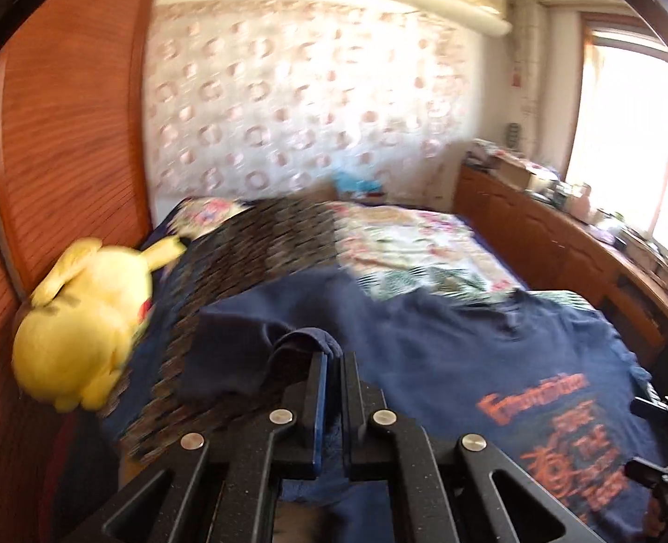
Estimate the real-world distance between the point @ 257,238 and the wooden cabinet @ 550,253. Report lengths in cm.
Estimated: 166.5 cm.

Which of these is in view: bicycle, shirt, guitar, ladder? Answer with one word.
Shirt

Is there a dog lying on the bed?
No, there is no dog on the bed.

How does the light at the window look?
The window is very bright and looks washed out.

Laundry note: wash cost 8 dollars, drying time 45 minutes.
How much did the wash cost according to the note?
The wash cost 8 dollars.

